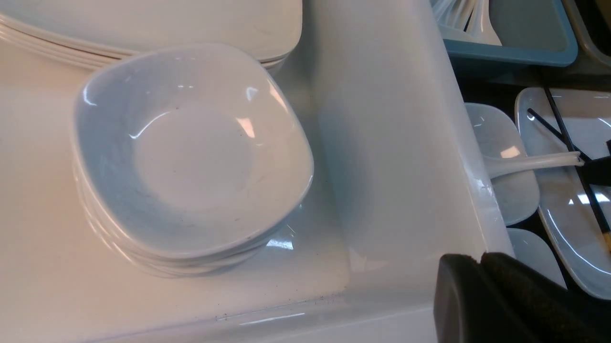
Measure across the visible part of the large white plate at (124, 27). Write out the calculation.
Physical size ≈ 20.0 cm
Edges: (20, 30), (300, 30)
Size in the image = 300 - 20 = 280 px
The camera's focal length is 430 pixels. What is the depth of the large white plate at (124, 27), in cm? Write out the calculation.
Depth = focal length × physical size / size in the image = 430 × 20.0 / 280 = 30.7 cm
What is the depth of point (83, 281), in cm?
29.0
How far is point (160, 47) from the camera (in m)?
0.322
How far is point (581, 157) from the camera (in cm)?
49.3
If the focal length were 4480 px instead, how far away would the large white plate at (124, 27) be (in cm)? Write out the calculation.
Depth = focal length × physical size / size in the image = 4480 × 20.0 / 280 = 320.0 cm
